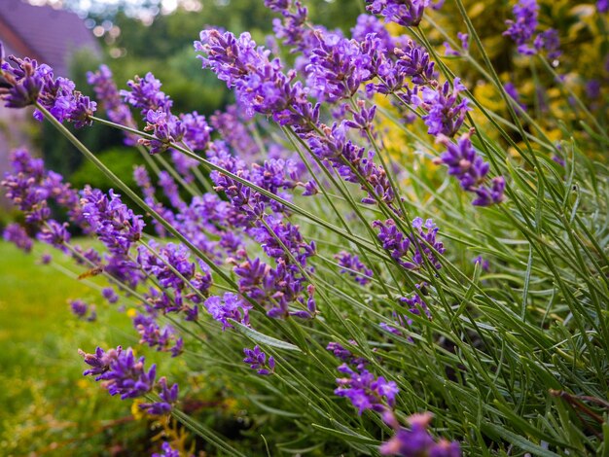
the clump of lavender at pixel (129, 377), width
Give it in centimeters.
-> 1.9 centimeters
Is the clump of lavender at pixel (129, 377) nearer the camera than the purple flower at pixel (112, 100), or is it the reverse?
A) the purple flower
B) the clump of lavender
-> B) the clump of lavender
